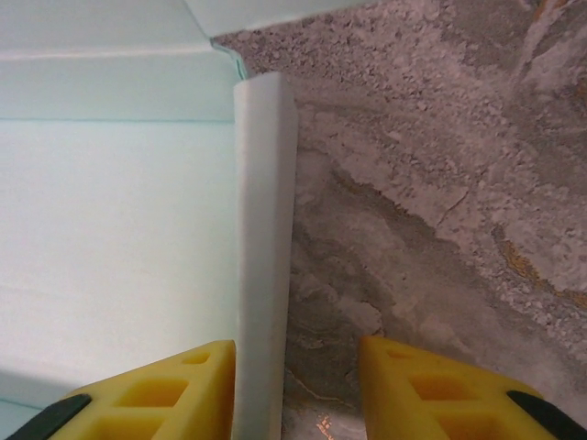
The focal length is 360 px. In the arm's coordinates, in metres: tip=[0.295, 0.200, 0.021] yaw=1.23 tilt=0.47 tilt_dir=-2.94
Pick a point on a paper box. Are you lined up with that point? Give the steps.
Paper box: at (110, 257)
Where the gripper would land: (304, 346)
Error right in the image ≈ -0.061 m
Error up in the image ≈ 0.024 m
Image right, in the arm's axes = (cos(yaw), sin(yaw)) = (cos(1.23), sin(1.23)) = (0.334, 0.942)
Image up, in the arm's axes = (-sin(yaw), cos(yaw)) = (-0.942, 0.334)
Move = error right × image right + error up × image up = -0.061 × (0.334, 0.942) + 0.024 × (-0.942, 0.334) = (-0.043, -0.049) m
Goal = tip + move = (0.295, 0.200) + (-0.043, -0.049) = (0.252, 0.151) m
Distance to move = √((-0.043)² + (-0.049)²) = 0.065 m
Lined up (within 0.02 m)? 0.065 ≥ 0.02, so no
